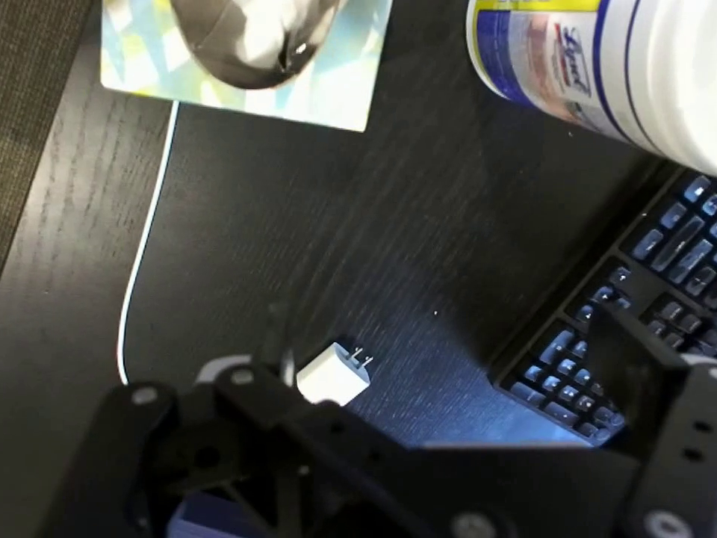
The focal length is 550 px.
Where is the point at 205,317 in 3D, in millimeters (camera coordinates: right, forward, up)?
(-120, 425, -38)

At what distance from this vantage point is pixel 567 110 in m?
0.27

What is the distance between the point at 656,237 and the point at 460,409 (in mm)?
218

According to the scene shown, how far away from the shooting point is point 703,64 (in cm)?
17.9

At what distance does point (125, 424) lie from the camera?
97 millimetres

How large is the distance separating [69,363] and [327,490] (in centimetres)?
40.1

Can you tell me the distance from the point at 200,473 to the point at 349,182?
305mm

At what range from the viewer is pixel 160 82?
227 mm

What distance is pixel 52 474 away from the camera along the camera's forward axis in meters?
0.46

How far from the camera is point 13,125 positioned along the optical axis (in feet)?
3.30

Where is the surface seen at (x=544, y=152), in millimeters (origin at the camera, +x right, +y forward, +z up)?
(138, 410, 87)

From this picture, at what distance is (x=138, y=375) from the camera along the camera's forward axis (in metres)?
0.44

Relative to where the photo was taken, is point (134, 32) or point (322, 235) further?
point (322, 235)

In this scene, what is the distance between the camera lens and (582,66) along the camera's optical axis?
0.757 feet

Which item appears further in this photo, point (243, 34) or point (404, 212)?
point (404, 212)

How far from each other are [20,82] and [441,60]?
36.86 inches

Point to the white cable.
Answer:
(144,239)

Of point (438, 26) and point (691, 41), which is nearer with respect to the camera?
point (691, 41)
